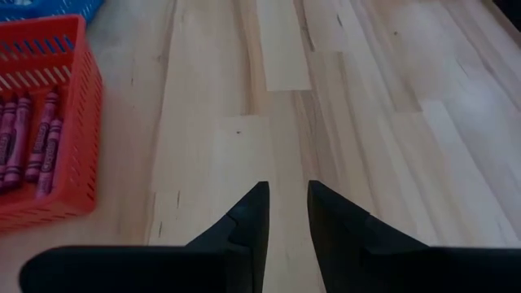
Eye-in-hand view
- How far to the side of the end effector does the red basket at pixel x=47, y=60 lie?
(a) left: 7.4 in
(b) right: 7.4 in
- a
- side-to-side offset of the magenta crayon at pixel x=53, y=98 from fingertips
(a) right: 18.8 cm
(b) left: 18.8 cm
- b
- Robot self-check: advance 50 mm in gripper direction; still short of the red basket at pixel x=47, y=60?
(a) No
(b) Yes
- b
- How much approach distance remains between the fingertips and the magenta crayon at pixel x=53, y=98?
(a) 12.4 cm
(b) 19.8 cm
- a
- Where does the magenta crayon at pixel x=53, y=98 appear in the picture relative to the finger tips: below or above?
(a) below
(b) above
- b
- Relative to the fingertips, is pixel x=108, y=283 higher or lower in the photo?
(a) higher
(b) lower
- b
